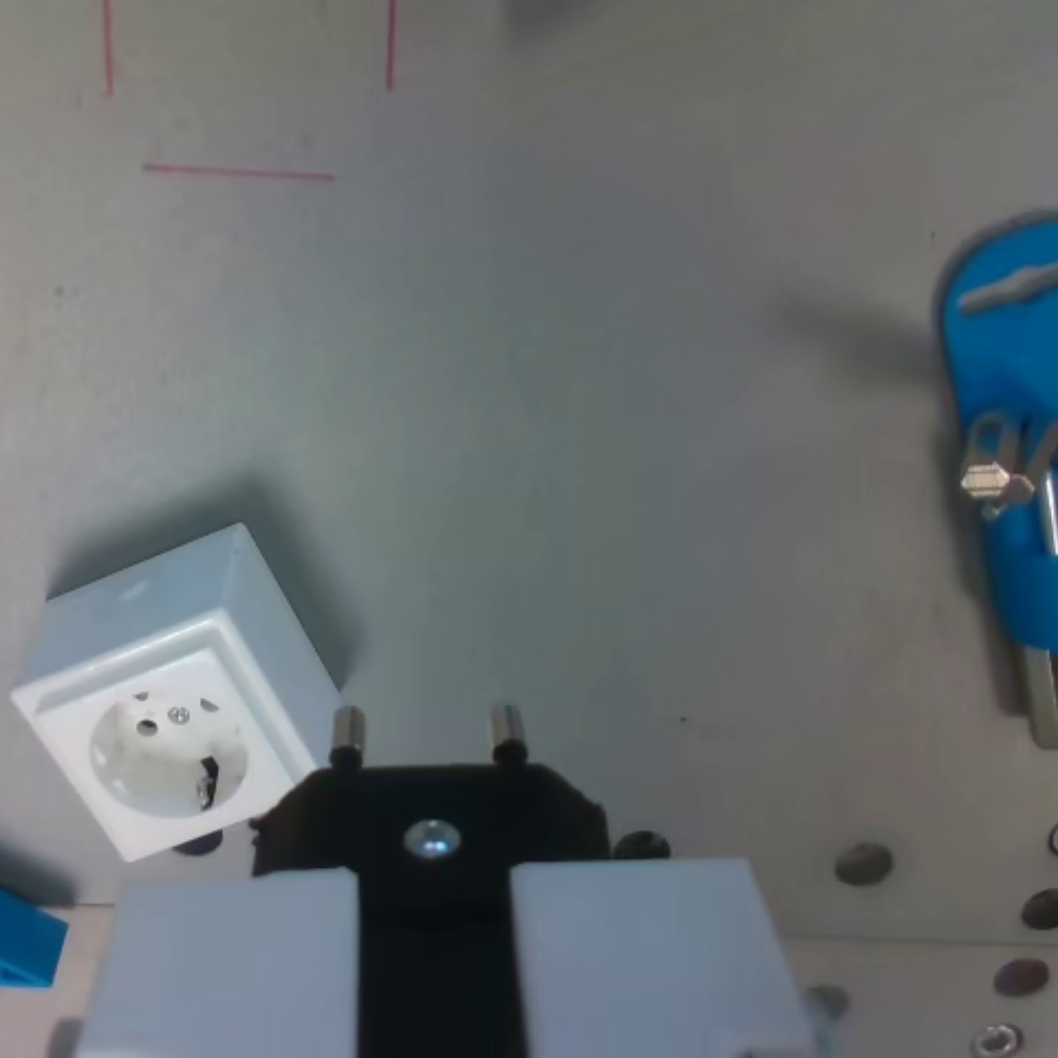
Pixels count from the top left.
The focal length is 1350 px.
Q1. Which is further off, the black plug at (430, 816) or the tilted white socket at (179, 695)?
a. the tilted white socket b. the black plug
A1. a.

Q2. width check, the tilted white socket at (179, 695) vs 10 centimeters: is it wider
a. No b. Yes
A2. a.

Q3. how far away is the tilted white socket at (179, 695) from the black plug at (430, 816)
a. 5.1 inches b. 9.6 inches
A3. b.

